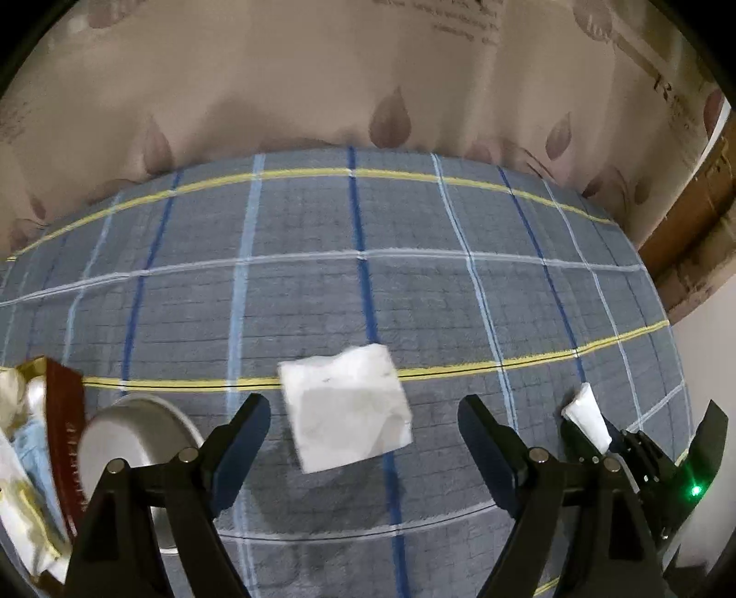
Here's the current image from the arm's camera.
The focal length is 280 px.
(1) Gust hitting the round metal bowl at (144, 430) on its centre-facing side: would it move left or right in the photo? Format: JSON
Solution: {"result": "left"}
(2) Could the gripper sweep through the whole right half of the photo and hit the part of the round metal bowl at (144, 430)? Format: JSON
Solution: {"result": "no"}
